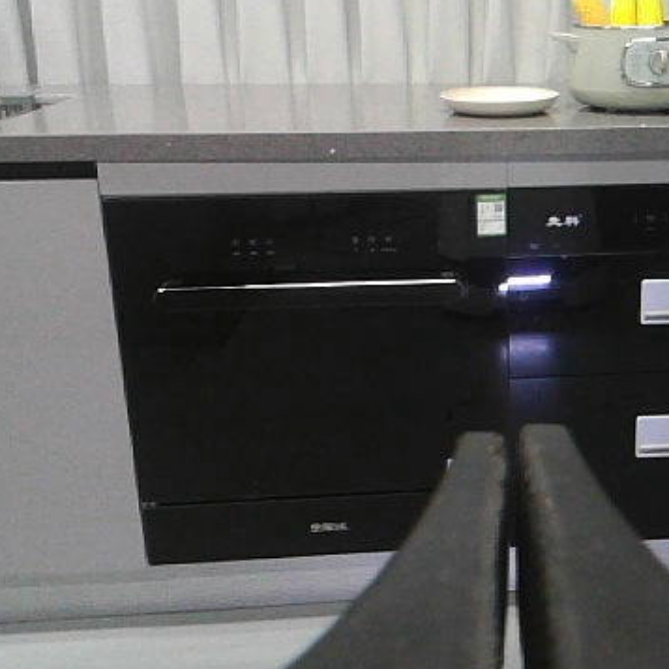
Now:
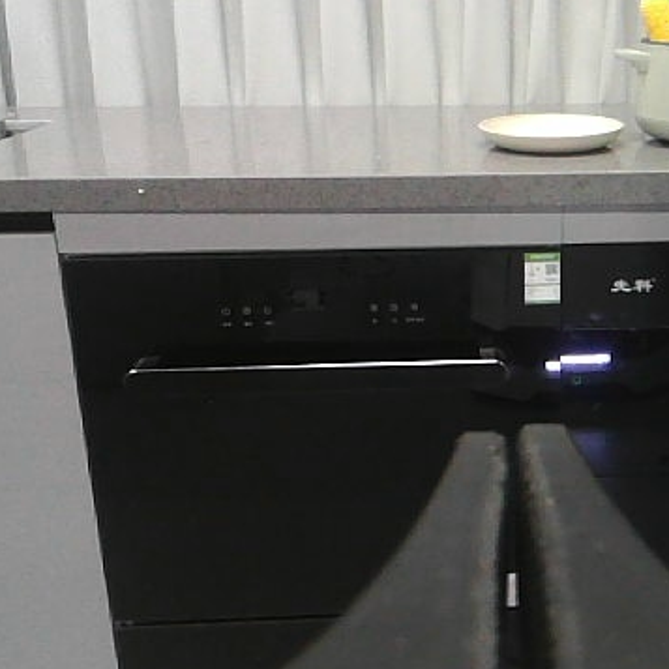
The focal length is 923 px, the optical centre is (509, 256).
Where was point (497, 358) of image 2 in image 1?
[455, 279]
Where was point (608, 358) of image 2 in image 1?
[548, 279]
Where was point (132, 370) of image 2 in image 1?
[159, 289]
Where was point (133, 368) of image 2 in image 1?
[161, 288]
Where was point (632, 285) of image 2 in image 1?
[563, 221]
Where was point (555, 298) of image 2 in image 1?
[502, 231]
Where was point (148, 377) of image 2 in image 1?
[173, 296]
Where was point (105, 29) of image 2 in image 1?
[116, 16]
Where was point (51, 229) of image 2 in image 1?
[94, 175]
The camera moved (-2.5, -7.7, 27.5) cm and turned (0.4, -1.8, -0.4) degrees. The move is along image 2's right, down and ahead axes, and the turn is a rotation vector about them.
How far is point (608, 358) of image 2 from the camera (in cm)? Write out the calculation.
In image 1: (548, 279)
Lens distortion: small
With the camera's turn undone = (548, 279) rotated by (-0.4, 1.8, 0.4) degrees = (577, 286)
Parallax in y = 286 - 358 = -72 px
Pixels from centre = 286 - 256 = 30 px
Depth = (focal length * move down - pixels from centre * move ahead) / parallax = (923 * (-7.7) - 30 * 27.5) / (-72) = (-7107.1 - 825) / (-72) = -7932.1 / (-72) = 110.2 cm
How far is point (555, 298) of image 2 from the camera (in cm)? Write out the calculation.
In image 1: (502, 231)
Lens distortion: small
With the camera's turn undone = (502, 231) rotated by (-0.4, 1.8, 0.4) degrees = (531, 237)
Parallax in y = 237 - 298 = -61 px
Pixels from centre = 237 - 256 = -19 px
Depth = (focal length * move down - pixels from centre * move ahead) / parallax = (923 * (-7.7) - (-19) * 27.5) / (-61) = (-7107.1 - (-522.5)) / (-61) = -6584.6 / (-61) = 107.9 cm
